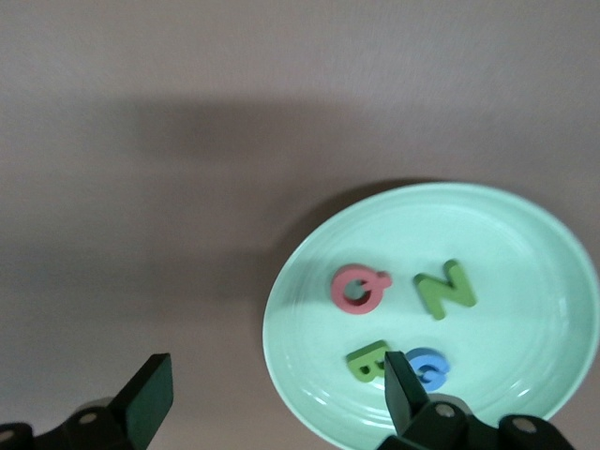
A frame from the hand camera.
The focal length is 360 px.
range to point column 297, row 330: 0.241 metres
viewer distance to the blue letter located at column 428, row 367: 0.245 metres
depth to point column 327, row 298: 0.237 metres
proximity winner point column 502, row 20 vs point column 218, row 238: Point column 502, row 20
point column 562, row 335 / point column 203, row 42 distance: 0.275 metres
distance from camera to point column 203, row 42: 0.195 metres
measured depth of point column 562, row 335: 0.225 metres
